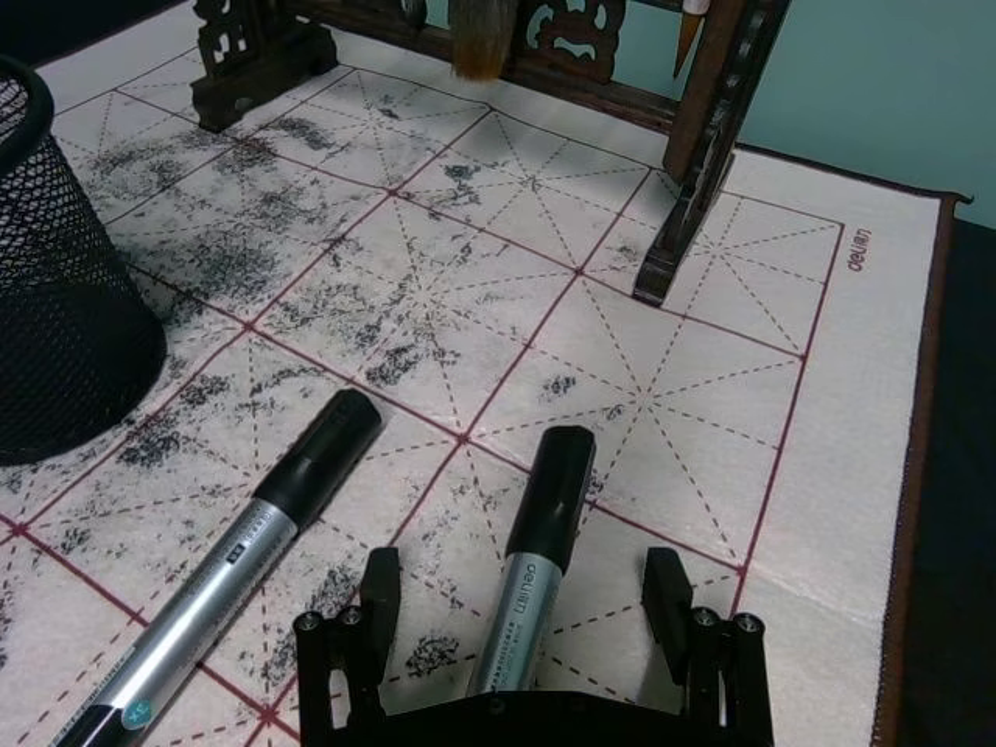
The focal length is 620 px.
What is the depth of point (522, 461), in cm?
20.9
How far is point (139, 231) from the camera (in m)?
0.274
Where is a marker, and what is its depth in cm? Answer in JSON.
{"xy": [305, 478], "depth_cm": 18.5}
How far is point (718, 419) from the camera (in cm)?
22.2
